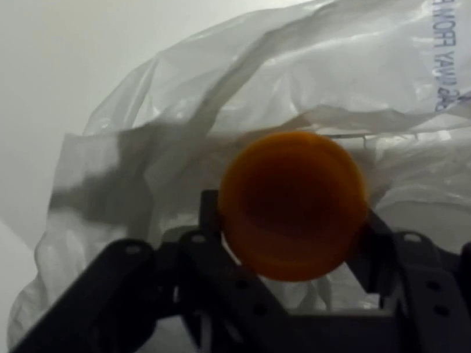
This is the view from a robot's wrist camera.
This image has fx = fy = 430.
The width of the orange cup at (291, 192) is 0.05 m.
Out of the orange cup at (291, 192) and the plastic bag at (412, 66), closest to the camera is the plastic bag.
